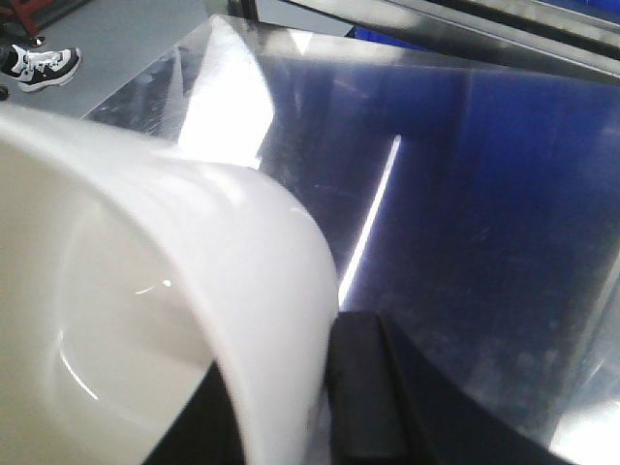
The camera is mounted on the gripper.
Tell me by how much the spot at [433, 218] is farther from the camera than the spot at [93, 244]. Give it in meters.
0.213

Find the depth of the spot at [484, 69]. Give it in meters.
0.492

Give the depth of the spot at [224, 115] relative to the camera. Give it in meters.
0.490

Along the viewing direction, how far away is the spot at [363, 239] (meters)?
0.368

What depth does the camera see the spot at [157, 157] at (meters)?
0.106

